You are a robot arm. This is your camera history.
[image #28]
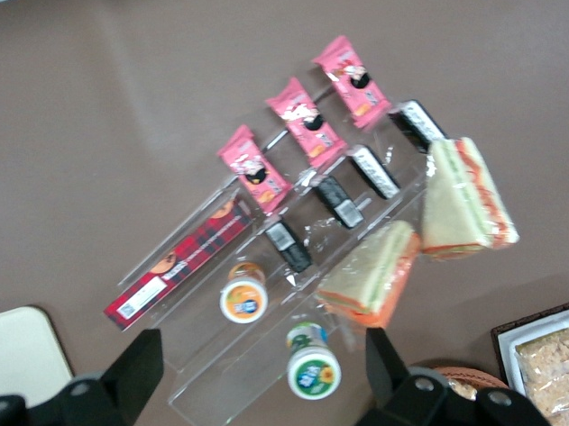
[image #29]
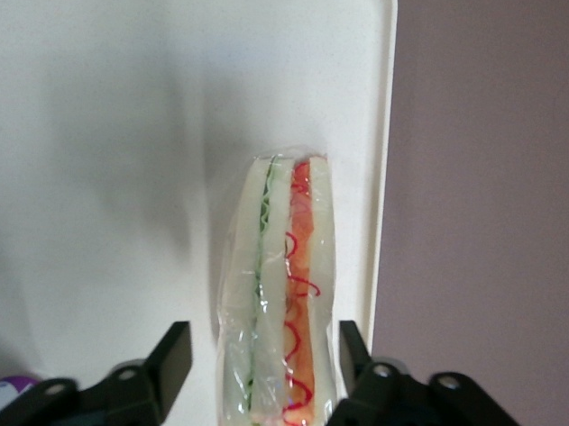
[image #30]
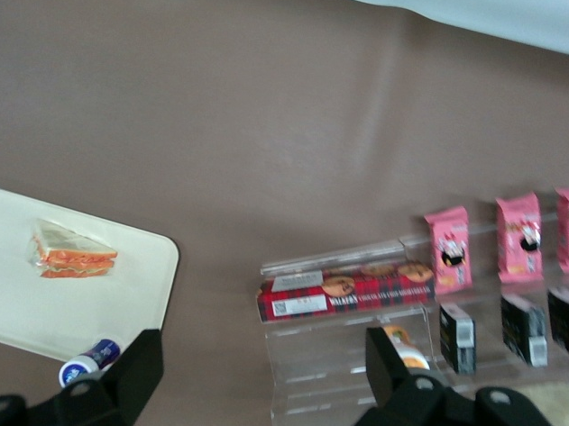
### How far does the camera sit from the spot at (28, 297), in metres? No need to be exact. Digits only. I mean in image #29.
0.22

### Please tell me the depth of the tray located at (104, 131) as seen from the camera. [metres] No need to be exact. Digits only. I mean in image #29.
0.21

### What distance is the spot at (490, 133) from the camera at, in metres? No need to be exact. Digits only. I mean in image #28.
0.57

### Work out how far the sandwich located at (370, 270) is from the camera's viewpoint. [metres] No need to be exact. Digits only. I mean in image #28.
0.37

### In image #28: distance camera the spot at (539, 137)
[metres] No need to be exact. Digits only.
0.58

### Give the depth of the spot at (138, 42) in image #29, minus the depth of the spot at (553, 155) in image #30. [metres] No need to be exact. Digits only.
-0.34

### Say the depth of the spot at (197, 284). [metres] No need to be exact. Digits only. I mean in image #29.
0.23

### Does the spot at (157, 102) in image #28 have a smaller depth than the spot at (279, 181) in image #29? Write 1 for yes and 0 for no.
0

